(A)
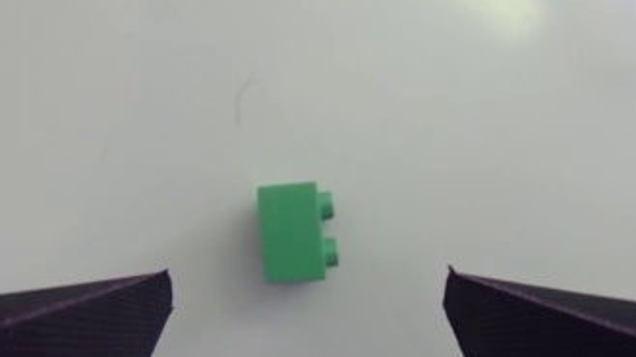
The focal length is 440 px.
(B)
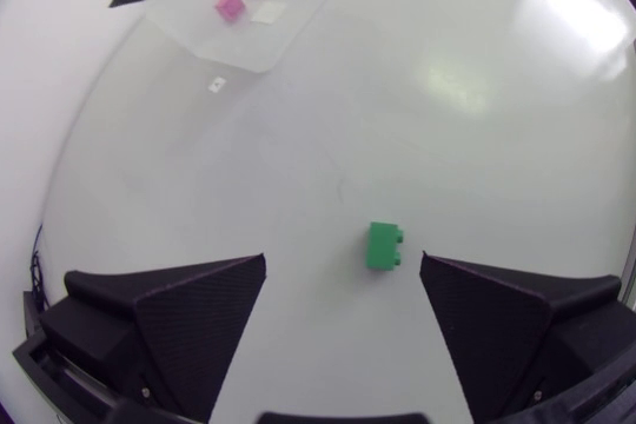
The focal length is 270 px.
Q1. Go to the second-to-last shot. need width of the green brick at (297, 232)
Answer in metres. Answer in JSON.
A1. {"result_m": 0.020}

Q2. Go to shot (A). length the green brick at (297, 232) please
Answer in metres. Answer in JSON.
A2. {"result_m": 0.031}

